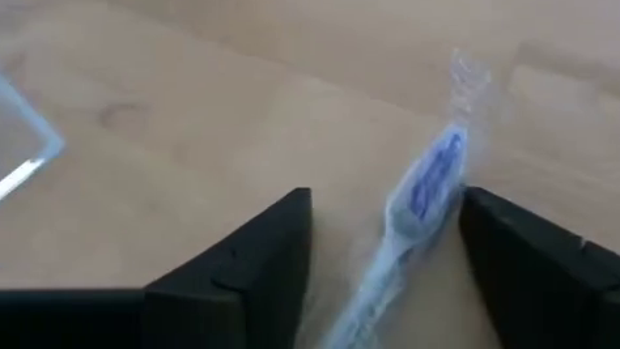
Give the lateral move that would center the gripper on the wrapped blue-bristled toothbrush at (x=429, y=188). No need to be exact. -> About 1 centimetre right.
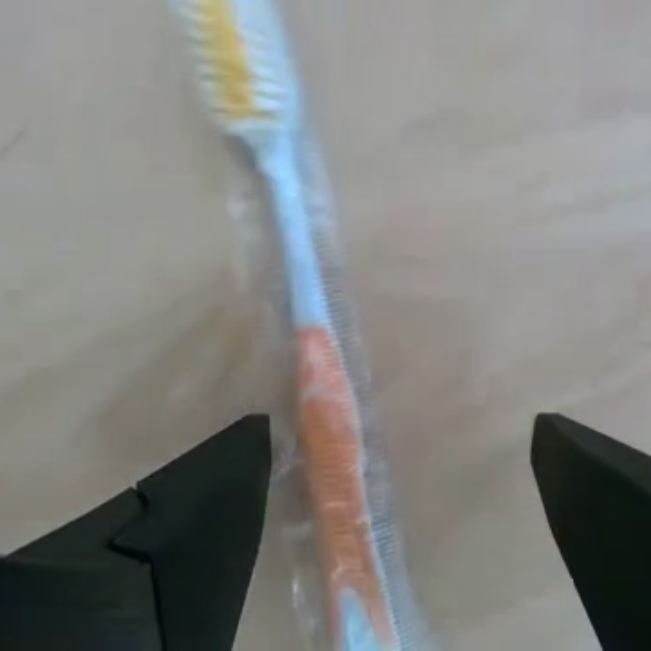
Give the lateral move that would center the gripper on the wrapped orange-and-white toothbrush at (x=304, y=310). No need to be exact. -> About 2 centimetres left.
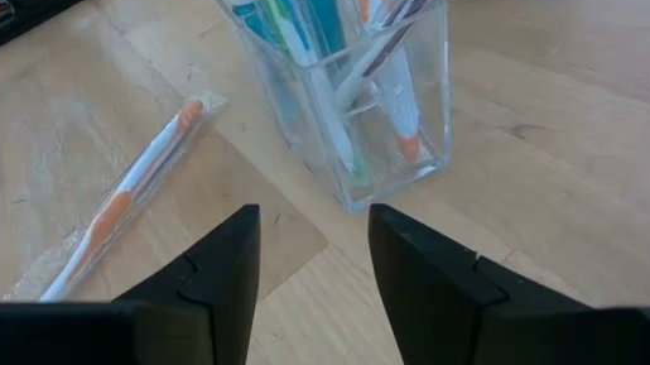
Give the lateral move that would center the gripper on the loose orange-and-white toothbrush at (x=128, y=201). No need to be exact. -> About 9 centimetres left.
